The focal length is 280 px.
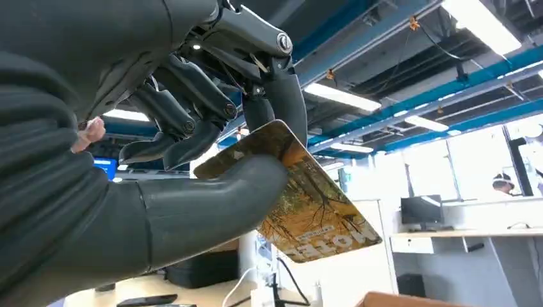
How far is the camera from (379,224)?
57.7 cm

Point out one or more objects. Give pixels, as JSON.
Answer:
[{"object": "card", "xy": [312, 210]}]
